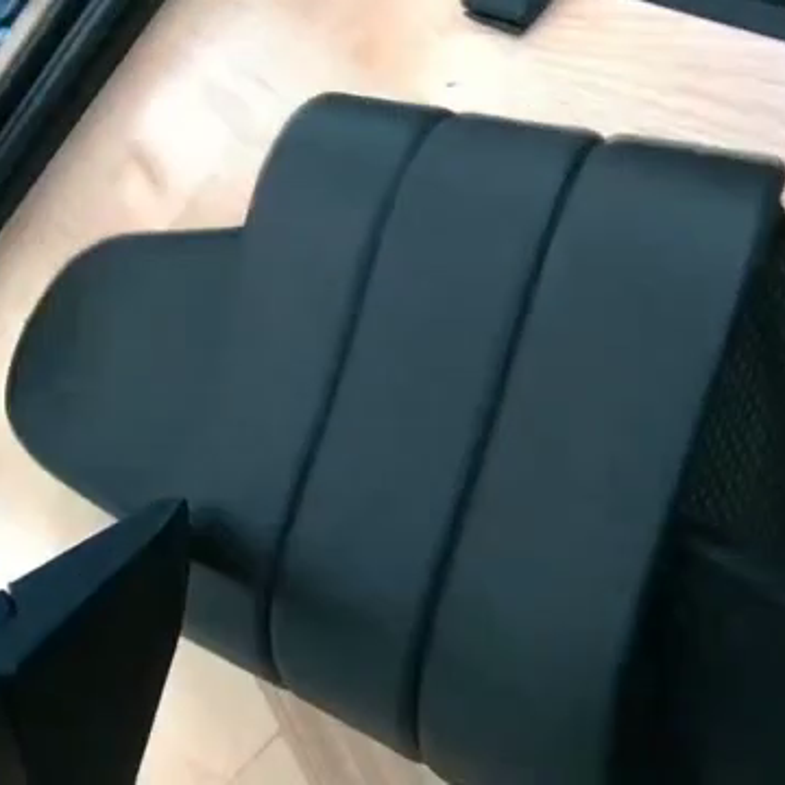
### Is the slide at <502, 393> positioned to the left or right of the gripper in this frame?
right

